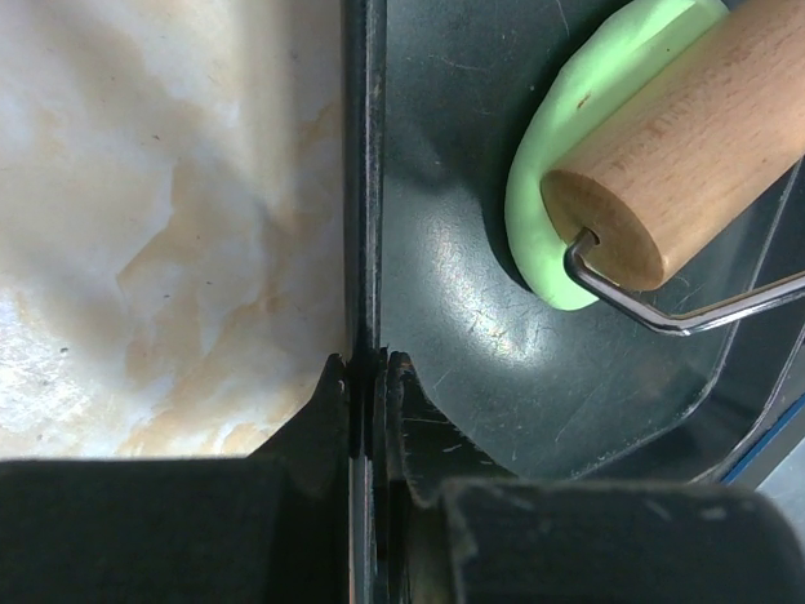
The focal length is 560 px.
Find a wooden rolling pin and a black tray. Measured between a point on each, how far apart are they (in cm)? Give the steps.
Wooden rolling pin: pixel (685, 155), depth ≈ 12.8 cm
Black tray: pixel (583, 396), depth ≈ 22.3 cm
Offset in the image plane ≈ 7.4 cm
Depth offset = 22.3 - 12.8 = 9.5 cm
Total distance = √(offset in the image plane² + depth offset²) = √(7.4² + 9.5²) = 12.0 cm
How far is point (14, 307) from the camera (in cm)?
10.8
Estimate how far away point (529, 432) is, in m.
0.214
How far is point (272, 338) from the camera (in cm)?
14.1
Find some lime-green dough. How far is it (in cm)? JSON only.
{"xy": [659, 23], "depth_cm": 14.0}
